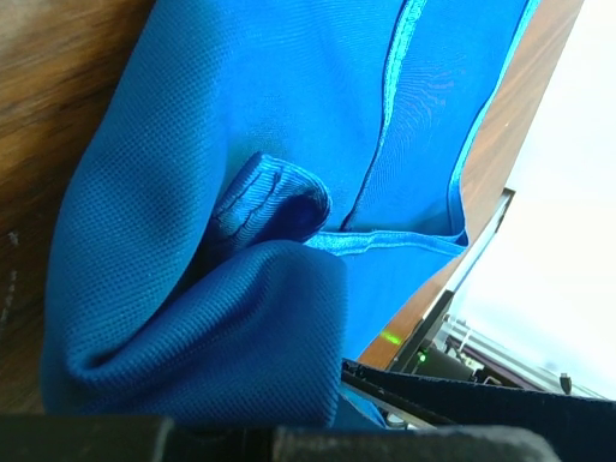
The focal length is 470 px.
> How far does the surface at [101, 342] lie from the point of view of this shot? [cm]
7 cm
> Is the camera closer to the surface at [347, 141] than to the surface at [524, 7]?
yes
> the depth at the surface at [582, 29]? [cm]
50 cm
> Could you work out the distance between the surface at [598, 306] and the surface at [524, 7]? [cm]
58 cm
